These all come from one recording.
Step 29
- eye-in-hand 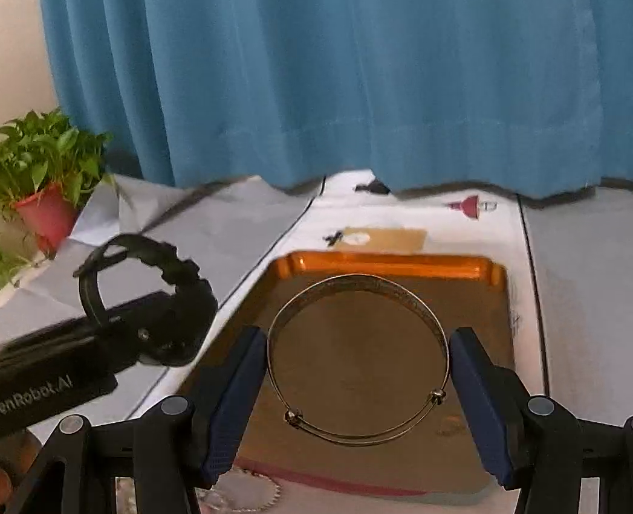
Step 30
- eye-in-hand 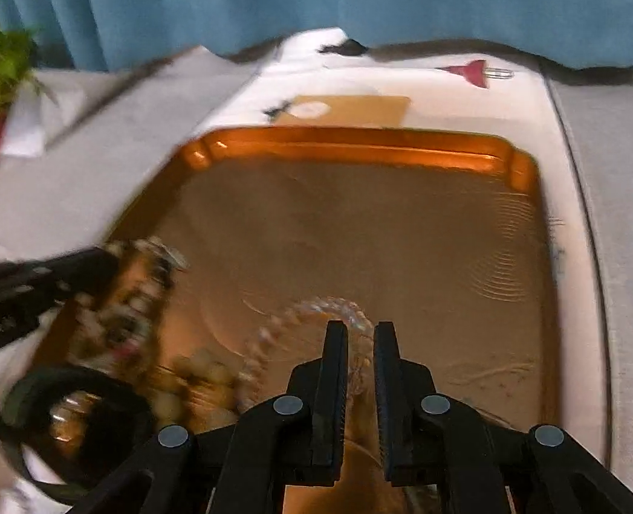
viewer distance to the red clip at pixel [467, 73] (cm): 30
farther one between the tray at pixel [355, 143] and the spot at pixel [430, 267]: tray at pixel [355, 143]
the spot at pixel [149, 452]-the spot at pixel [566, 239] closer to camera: spot at pixel [149, 452]
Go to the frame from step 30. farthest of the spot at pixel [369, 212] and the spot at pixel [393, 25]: spot at pixel [393, 25]
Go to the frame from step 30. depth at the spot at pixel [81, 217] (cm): 28
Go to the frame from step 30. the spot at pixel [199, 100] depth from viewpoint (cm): 38
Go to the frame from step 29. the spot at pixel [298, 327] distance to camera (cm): 14
